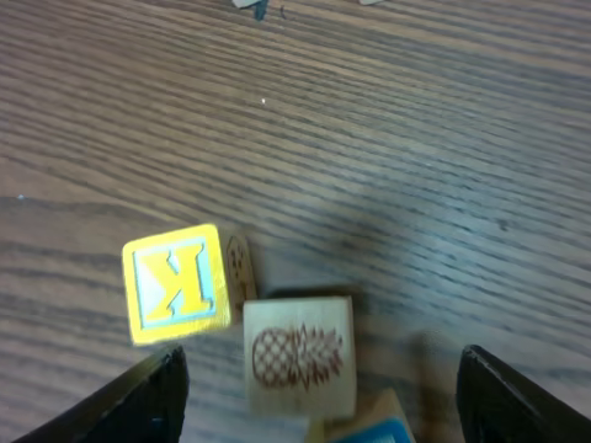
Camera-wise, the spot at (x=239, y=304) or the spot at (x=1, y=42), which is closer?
the spot at (x=239, y=304)
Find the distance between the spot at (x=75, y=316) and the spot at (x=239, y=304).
2.8 in
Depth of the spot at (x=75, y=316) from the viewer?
6.0 in
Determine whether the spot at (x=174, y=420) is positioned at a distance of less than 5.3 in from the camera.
yes
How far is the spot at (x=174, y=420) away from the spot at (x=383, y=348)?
2.7 in
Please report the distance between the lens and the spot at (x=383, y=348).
5.1 in
